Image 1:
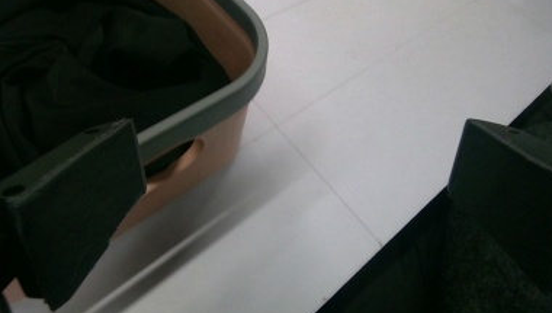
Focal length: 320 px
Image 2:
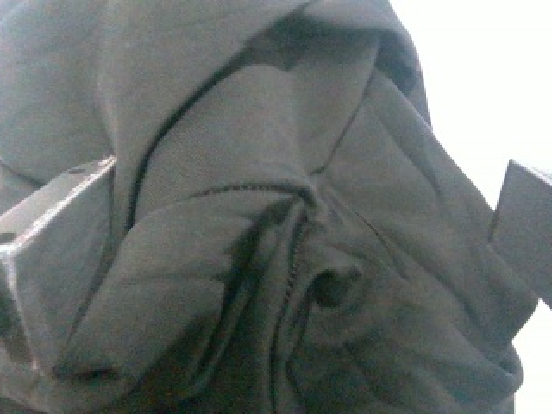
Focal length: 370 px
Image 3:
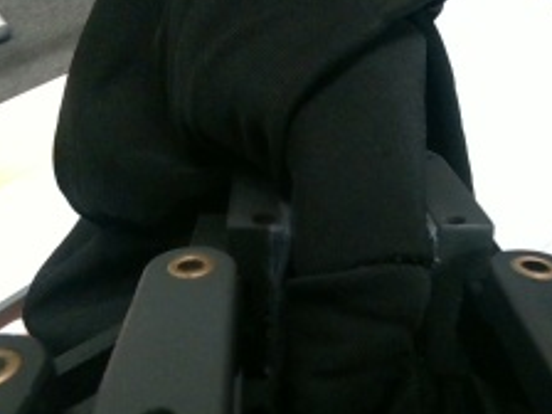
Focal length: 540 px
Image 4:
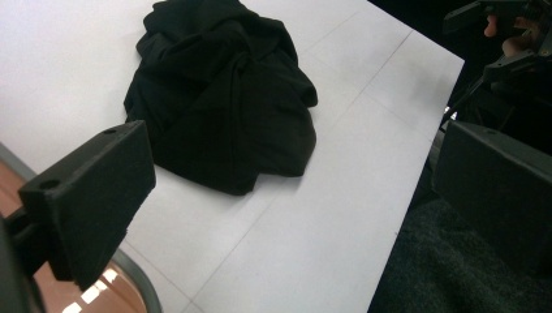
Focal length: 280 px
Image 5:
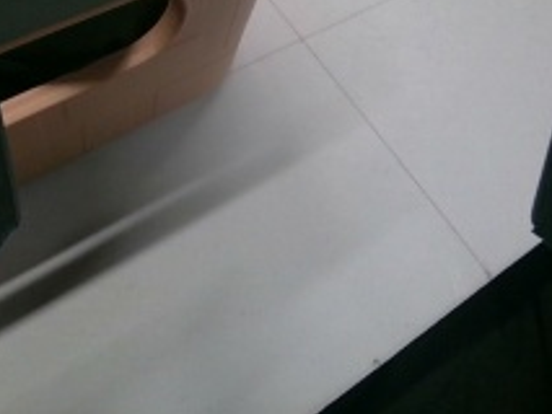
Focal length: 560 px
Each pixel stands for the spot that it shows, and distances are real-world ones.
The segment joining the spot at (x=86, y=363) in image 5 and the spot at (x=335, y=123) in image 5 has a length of 11.1 centimetres.
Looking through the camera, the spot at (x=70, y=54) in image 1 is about 16.4 centimetres away.
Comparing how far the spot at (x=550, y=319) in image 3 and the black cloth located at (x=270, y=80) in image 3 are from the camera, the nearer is the spot at (x=550, y=319) in image 3.
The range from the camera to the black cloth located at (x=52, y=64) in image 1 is 17.3 centimetres.
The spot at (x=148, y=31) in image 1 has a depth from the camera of 16.3 centimetres.
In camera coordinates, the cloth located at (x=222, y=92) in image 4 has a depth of 21.8 centimetres.
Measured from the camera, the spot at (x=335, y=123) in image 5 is 19.5 centimetres away.
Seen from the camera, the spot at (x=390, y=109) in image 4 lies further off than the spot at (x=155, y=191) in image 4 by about 14.8 centimetres.
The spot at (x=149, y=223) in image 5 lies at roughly 16.8 centimetres from the camera.
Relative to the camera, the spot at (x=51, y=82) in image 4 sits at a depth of 23.8 centimetres.
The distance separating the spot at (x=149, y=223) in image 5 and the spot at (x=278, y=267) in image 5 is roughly 4.1 centimetres.
